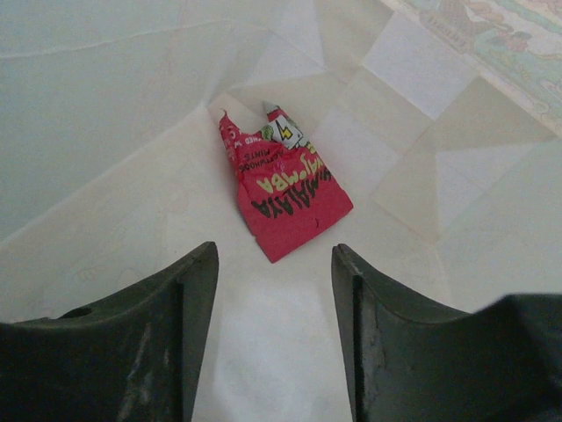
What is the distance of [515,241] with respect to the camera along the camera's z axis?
0.334m

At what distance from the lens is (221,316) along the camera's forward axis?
188 mm

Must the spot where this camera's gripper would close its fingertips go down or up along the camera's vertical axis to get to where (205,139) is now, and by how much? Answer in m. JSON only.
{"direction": "up", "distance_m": 0.066}

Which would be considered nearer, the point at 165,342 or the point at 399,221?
the point at 165,342

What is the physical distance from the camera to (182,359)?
0.101 meters

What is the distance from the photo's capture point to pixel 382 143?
0.327 meters

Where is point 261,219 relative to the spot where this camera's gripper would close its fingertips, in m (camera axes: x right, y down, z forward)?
(-0.014, -0.010, 0.079)

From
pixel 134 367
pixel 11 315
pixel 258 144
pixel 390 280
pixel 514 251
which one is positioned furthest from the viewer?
pixel 514 251

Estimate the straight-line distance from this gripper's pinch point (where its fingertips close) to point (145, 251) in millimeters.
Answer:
85

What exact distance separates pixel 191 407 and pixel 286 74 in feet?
0.937

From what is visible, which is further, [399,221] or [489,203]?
[489,203]

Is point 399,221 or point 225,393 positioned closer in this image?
point 225,393

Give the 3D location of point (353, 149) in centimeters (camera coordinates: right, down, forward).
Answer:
(5.9, -5.3, 31.2)

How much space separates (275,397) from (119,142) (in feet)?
0.576

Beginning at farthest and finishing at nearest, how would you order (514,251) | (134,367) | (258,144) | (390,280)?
(514,251) > (258,144) > (390,280) > (134,367)

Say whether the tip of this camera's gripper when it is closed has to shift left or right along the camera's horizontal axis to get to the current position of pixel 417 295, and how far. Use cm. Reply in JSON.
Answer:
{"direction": "right", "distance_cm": 3.7}

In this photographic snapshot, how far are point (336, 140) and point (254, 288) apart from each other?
170 mm

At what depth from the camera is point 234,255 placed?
21.0 cm

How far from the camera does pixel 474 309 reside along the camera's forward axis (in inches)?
10.55

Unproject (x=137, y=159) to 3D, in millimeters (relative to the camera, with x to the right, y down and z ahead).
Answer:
(-95, -31, 216)

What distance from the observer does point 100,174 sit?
20.1cm

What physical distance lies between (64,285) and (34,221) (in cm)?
3.8

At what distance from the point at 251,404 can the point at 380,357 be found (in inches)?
4.87

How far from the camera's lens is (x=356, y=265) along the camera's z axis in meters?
0.112

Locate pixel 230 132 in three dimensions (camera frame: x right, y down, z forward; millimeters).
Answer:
(-42, -56, 253)

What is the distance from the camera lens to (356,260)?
0.119 meters

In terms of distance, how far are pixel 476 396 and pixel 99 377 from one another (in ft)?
0.190
